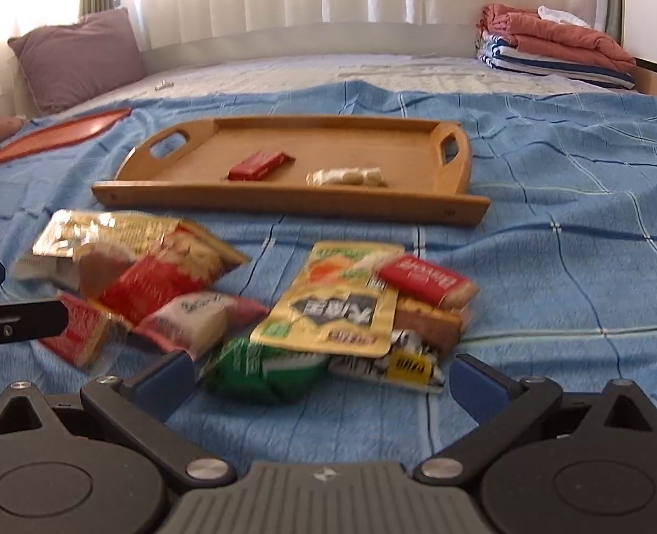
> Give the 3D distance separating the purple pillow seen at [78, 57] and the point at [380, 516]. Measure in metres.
1.756 m
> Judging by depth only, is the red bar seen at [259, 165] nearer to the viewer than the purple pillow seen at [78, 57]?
yep
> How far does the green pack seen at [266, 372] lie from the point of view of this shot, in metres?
0.166 m
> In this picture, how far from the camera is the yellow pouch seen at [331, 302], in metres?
0.212 m
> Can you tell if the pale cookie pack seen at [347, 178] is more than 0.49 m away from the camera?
nope
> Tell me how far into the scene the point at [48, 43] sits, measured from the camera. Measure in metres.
1.065 m
